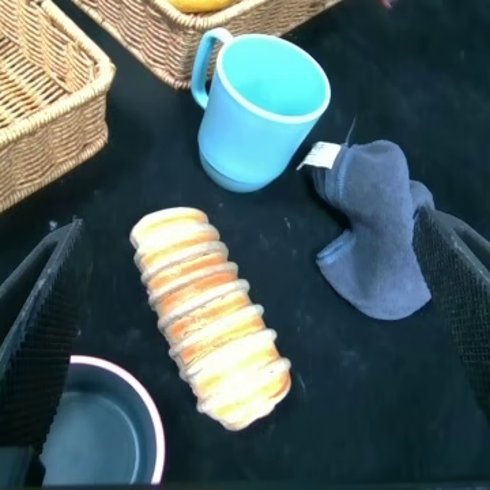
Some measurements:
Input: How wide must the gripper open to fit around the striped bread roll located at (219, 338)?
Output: 5.6 cm
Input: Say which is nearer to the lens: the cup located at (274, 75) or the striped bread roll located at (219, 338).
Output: the striped bread roll
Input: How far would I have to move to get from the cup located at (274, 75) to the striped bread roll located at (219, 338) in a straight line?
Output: 19.4 cm
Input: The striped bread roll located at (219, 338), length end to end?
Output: 14.1 cm
